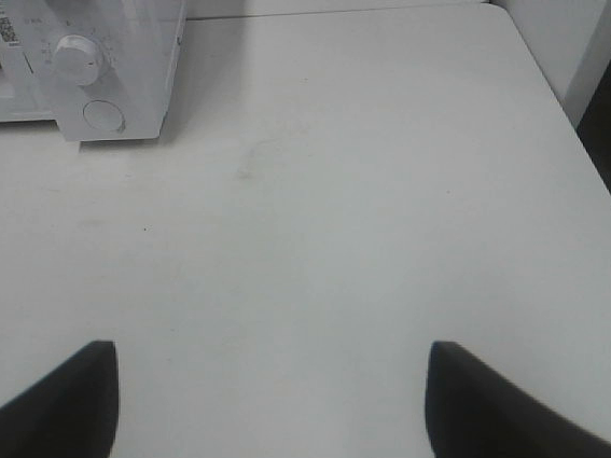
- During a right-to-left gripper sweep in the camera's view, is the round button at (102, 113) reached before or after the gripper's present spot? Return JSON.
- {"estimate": "after"}
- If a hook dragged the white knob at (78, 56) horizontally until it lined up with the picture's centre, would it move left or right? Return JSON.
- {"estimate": "right"}
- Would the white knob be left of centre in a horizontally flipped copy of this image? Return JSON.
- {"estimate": "no"}
